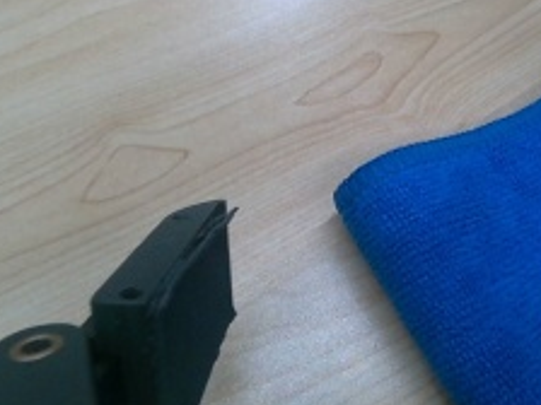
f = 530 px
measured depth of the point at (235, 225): 15 centimetres.
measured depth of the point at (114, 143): 16 centimetres.
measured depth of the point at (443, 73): 17 centimetres.
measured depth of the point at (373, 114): 17 centimetres.
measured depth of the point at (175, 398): 7 centimetres.
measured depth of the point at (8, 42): 18 centimetres.
